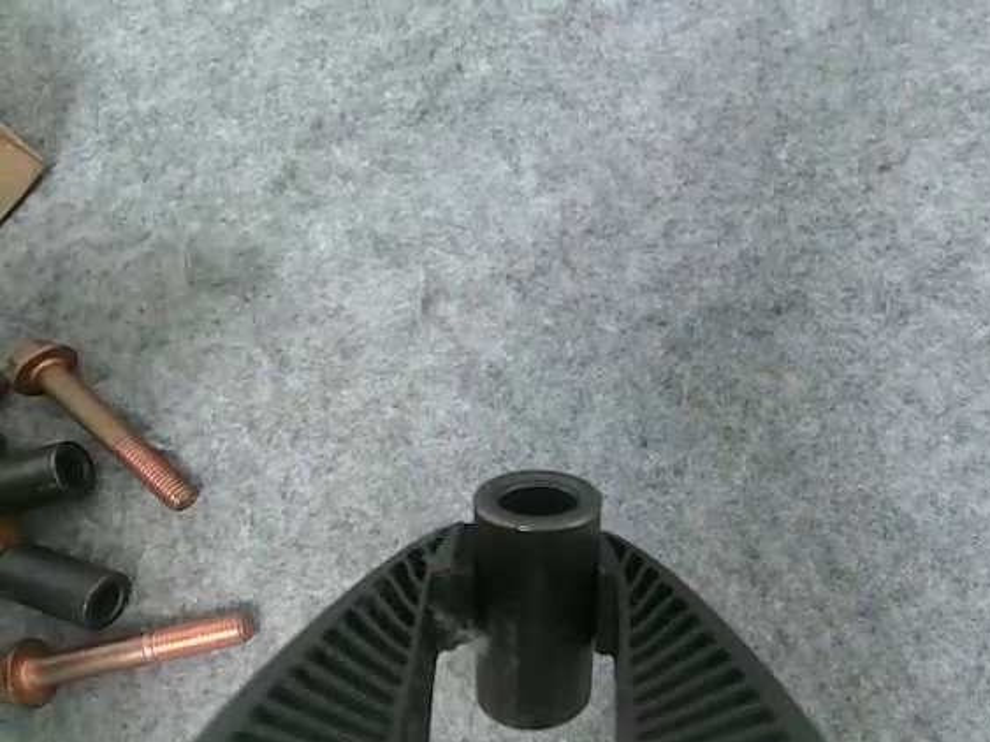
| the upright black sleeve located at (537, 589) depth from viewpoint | 11.9 centimeters |
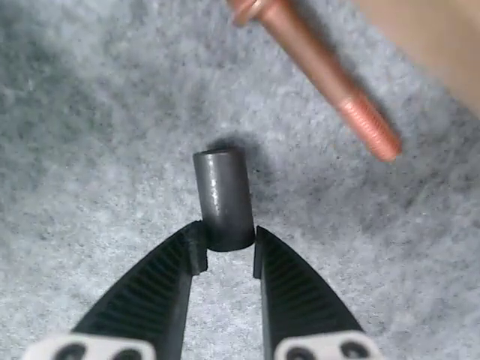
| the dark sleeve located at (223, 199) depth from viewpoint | 10.9 centimeters |
